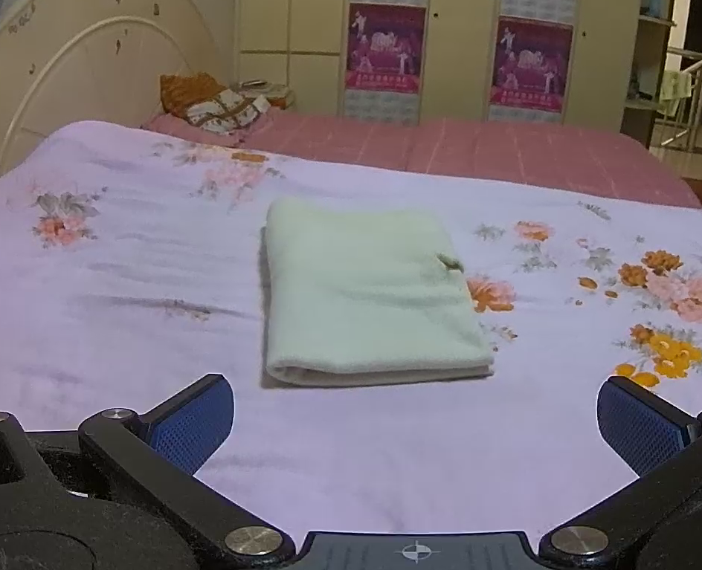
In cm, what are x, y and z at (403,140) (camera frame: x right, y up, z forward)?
(19.5, 55.3, 208.5)

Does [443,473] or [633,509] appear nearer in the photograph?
[633,509]

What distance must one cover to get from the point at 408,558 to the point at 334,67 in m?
2.956

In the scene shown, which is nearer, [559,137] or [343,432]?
[343,432]

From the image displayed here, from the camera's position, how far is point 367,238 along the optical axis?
0.568 meters

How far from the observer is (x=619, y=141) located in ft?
6.929

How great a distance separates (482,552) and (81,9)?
1.781 m

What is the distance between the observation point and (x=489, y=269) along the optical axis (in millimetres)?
605

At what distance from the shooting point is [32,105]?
128.1 cm

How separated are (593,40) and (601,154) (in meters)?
1.020

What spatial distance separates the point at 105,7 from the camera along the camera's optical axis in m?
1.509

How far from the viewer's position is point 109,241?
61.7cm

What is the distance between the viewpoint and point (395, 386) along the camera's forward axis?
17.26 inches

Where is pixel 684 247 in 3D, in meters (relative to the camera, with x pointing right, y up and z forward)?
(0.454, 0.048, 0.668)

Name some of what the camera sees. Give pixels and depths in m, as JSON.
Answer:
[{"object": "pale green cloth", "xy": [369, 302], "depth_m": 0.490}, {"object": "pillow", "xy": [217, 109], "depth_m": 2.064}, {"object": "pink checked sheet", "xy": [492, 157], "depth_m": 1.820}, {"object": "floral lilac bedspread", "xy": [46, 328], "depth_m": 0.473}, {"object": "cream headboard", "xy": [68, 68], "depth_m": 1.402}]

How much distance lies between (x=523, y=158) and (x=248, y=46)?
1724mm

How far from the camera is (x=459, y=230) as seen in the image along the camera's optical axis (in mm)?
680

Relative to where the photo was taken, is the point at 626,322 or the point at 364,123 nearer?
the point at 626,322
